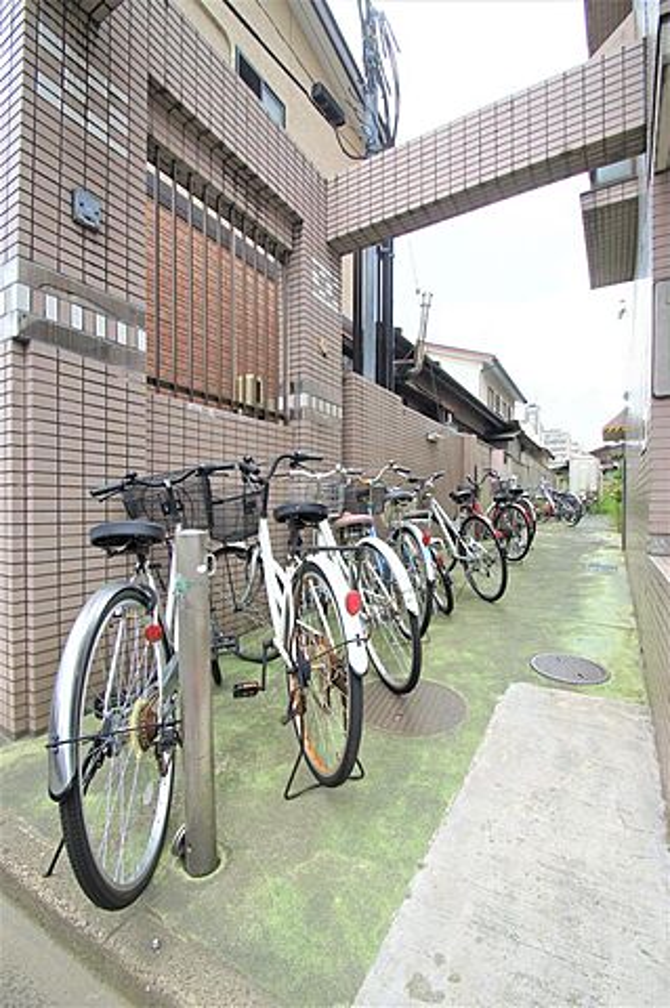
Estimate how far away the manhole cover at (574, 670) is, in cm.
216.2
